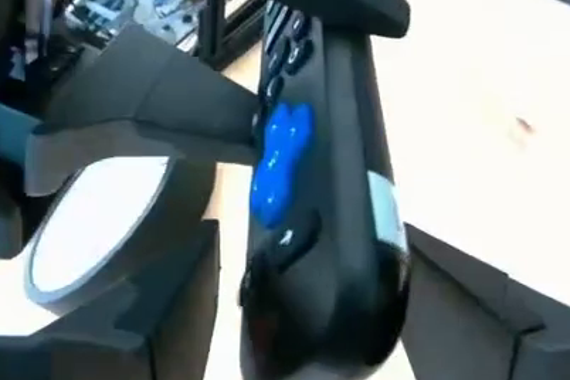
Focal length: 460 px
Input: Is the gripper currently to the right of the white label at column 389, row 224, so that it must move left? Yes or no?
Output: No
